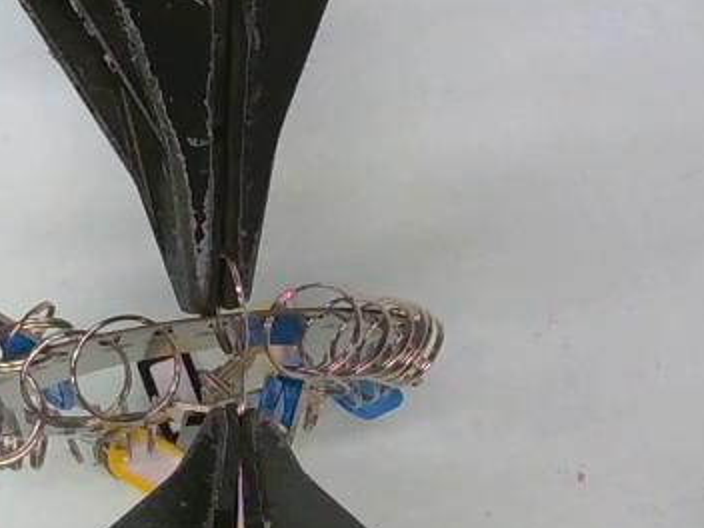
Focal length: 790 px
Less than 20 cm from the camera: is that where the spot at (x=513, y=245) is? Yes or no?
No.
Less than 19 cm from the camera: is that where the spot at (x=15, y=517) is? Yes or no?
No.
Less than 20 cm from the camera: is that where the spot at (x=523, y=205) is? Yes or no?
No.
Less than 20 cm from the camera: is that where the spot at (x=469, y=463) is? Yes or no?
No.
